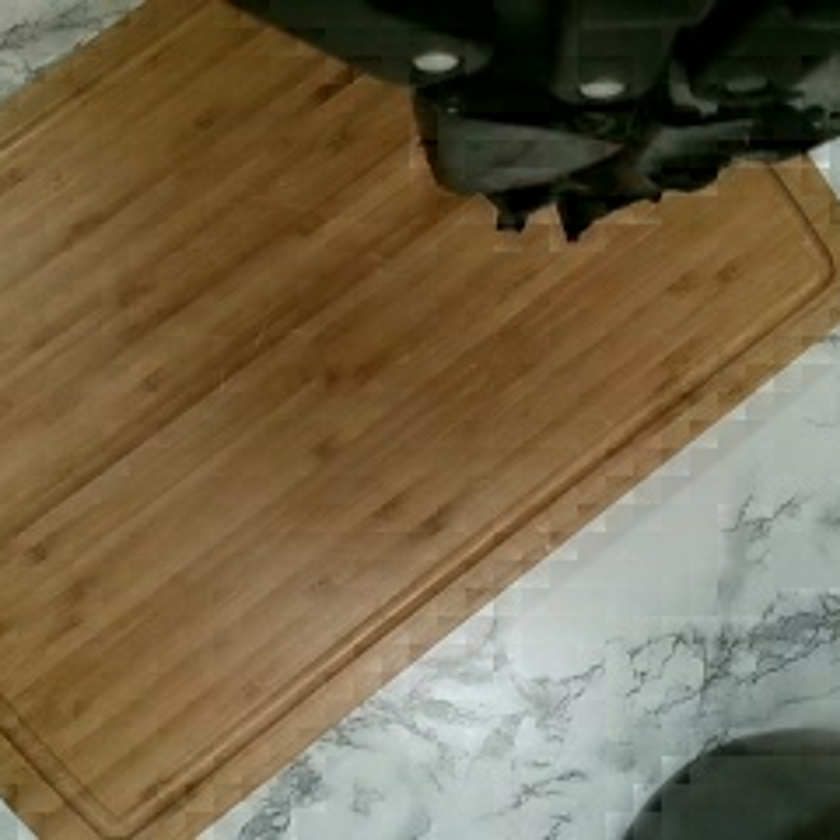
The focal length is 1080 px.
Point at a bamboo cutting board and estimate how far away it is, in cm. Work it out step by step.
Location: (260, 439)
Edges: (73, 55), (492, 594)
Apparent size = √((492 − 73)² + (594 − 55)²) = 683 px
Actual size ≈ 29.4 cm
Distance from the camera = focal length × actual size ÷ apparent size = 1080 × 29.4 ÷ 683 = 46.5 cm
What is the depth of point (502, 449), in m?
0.434
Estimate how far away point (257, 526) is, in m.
0.432
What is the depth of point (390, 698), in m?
0.435
